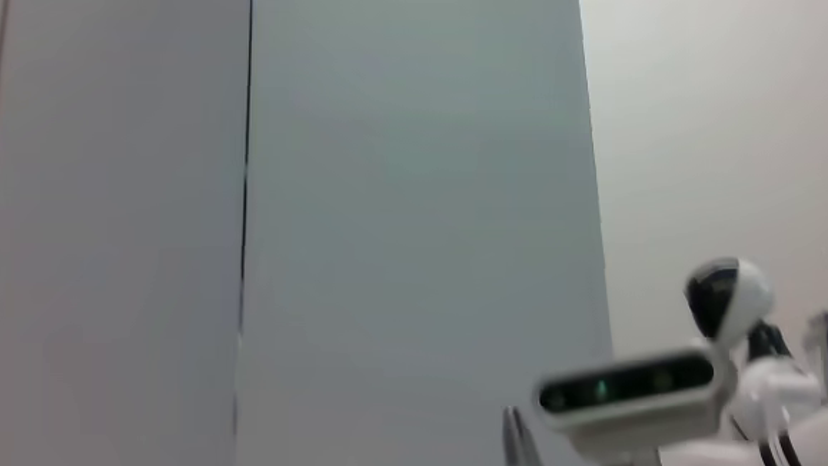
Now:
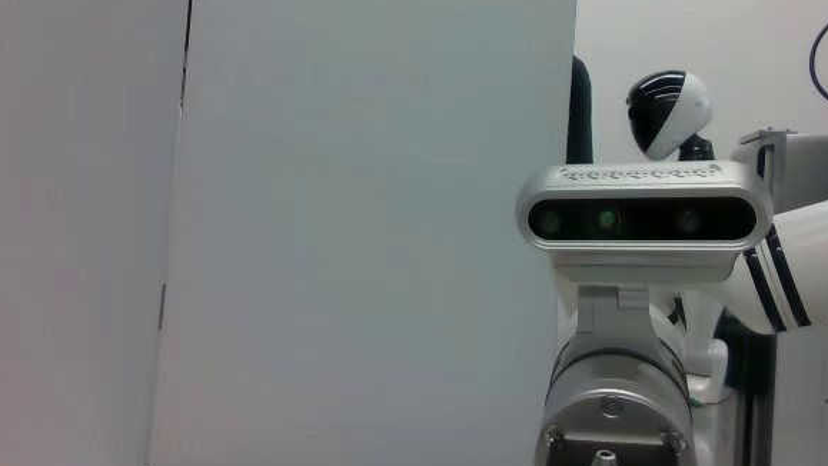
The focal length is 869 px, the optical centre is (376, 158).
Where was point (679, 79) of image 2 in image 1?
[733, 266]
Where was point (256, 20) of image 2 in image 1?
[303, 260]
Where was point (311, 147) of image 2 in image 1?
[363, 377]
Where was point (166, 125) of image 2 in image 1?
[226, 368]
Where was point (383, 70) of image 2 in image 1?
[424, 295]
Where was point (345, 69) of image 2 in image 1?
[388, 297]
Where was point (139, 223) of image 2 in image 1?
out of view
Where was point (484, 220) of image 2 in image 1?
[539, 436]
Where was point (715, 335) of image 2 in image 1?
out of view
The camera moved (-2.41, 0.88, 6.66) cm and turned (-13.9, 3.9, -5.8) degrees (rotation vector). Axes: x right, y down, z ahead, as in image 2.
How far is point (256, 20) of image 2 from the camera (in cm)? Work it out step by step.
In image 1: (303, 260)
Lens distortion: small
Without the rotation = (303, 260) rotated by (13.9, -3.9, 5.8) degrees = (243, 37)
Shift in y = 37 - 20 = 17 px
Pixels from centre = 37 - 158 = -121 px
Depth = (focal length × move down - pixels from centre × move ahead) / shift = (869 × 0.88 - (-121) × 6.66) / 17 = (764.72 - (-805.86)) / 17 = 1570.58 / 17 = 92.4 cm
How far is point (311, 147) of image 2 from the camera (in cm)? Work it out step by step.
In image 1: (363, 377)
Lens distortion: small
Without the rotation = (363, 377) rotated by (13.9, -3.9, 5.8) degrees = (294, 157)
Shift in x = 294 - 311 = -17 px
Pixels from centre = 294 - 376 = -82 px
Depth = (focal length × move right - pixels from centre × move ahead) / shift = (869 × (-2.41) - (-82) × 6.66) / (-17) = (-2094.29 - (-546.12)) / (-17) = -1548.17 / (-17) = 91.1 cm
